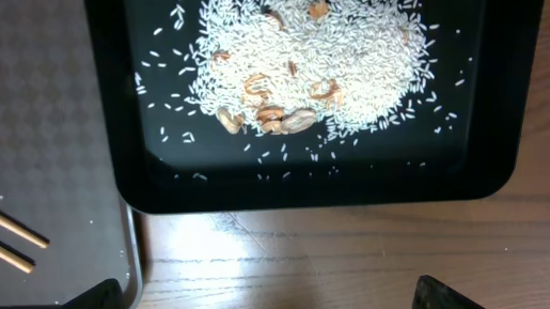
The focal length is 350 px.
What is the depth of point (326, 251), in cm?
29.6
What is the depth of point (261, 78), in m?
0.250
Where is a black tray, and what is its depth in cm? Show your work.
Location: (501, 151)
Edge pixels: (103, 102), (524, 102)
Size in pixels = 524 − 103 = 421 px
Real size ≈ 27.9 cm
Distance = focal length × real size / size in pixels = 350 × 27.9 / 421 = 23.2 cm
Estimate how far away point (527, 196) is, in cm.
28.3
